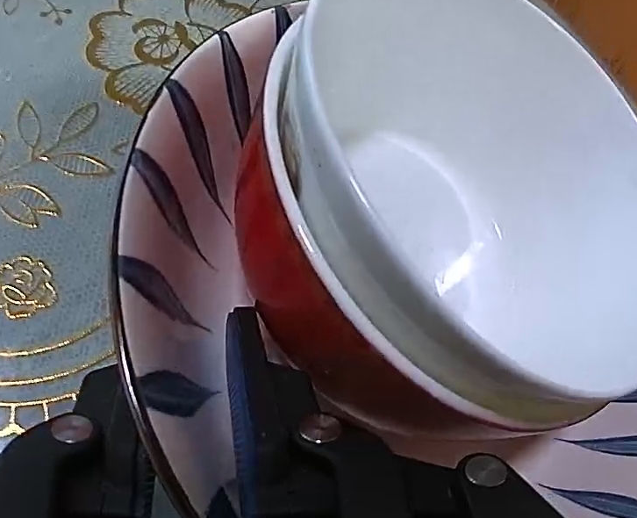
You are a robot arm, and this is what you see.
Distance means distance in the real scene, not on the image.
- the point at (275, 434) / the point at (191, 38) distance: 7.6 inches.
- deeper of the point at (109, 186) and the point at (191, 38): The point at (191, 38).
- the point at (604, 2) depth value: 35.5 inches.
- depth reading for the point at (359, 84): 5.5 inches.
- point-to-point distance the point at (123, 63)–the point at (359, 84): 4.4 inches.
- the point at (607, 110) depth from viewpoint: 5.2 inches.
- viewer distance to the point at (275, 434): 3.1 inches.
